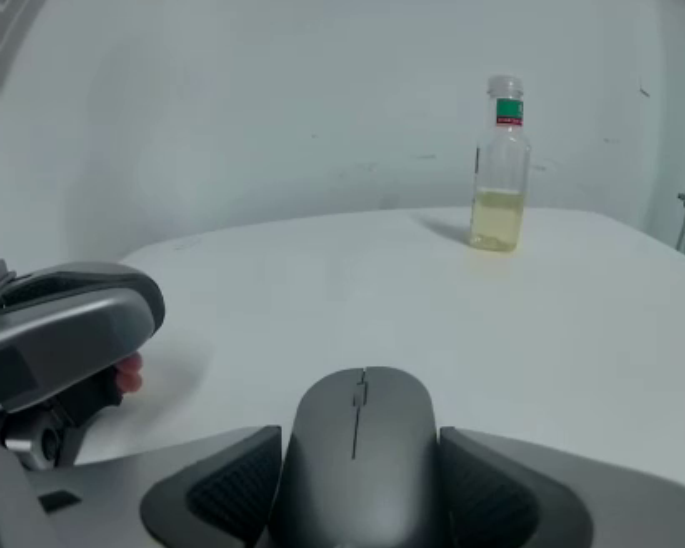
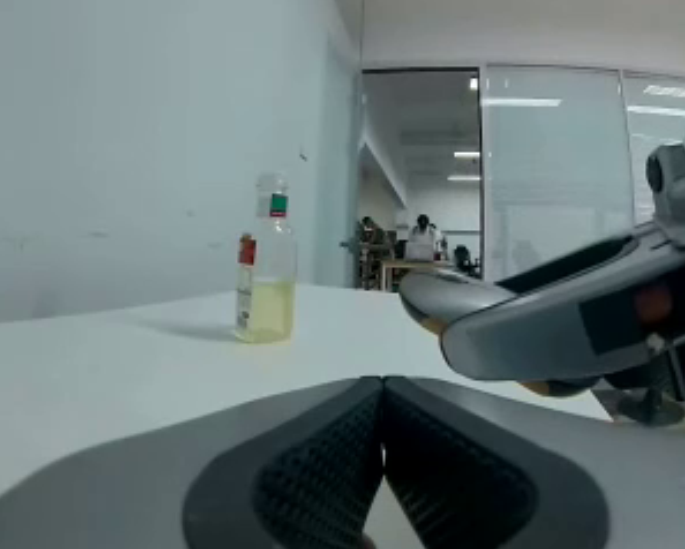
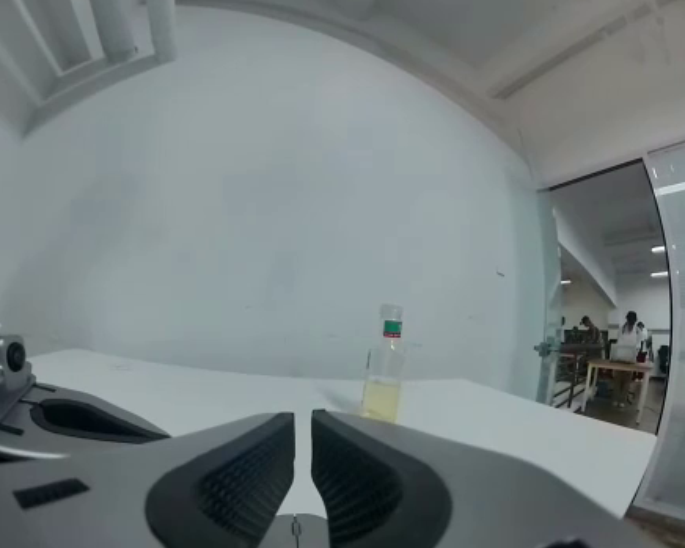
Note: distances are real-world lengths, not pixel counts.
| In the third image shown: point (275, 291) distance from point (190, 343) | 298 mm |
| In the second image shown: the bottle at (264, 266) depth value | 395 mm |
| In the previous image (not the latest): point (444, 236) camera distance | 2882 mm |
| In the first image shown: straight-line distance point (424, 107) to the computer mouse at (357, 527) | 728 mm |
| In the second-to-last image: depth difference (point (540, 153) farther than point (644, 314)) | 1910 mm |
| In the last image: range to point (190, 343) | 571 mm |
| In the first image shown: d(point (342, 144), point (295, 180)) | 143 mm |
